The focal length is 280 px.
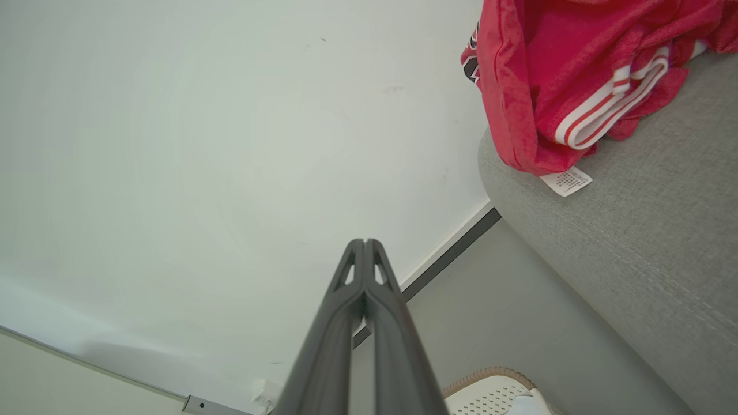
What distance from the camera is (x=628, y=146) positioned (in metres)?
0.204

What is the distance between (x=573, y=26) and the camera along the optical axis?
0.191 metres

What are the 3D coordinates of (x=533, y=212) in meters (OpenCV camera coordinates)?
(0.174, -0.017, 0.297)

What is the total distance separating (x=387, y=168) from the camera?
0.666 m

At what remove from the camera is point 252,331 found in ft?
2.951

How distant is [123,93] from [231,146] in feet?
0.726

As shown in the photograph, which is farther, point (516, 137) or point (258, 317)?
point (258, 317)

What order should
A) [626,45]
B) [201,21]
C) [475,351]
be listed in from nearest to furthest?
[626,45] → [201,21] → [475,351]

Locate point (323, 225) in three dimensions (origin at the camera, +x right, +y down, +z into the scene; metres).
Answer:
(-0.115, -0.011, 0.728)

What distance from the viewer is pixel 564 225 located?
25.2 cm

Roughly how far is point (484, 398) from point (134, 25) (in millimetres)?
893

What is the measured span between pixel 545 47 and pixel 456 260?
656 mm

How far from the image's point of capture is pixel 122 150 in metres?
0.595

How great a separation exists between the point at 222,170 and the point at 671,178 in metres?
0.710

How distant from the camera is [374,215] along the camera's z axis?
0.726 m

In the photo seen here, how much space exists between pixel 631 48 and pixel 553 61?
0.151 feet

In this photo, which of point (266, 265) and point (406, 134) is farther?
point (266, 265)

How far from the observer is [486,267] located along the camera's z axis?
0.710 meters

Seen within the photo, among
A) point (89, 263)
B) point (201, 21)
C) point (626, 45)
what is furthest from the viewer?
point (89, 263)

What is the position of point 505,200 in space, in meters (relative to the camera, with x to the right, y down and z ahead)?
(0.174, -0.037, 0.356)

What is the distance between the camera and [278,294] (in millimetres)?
832

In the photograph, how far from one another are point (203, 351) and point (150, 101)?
2.540 ft
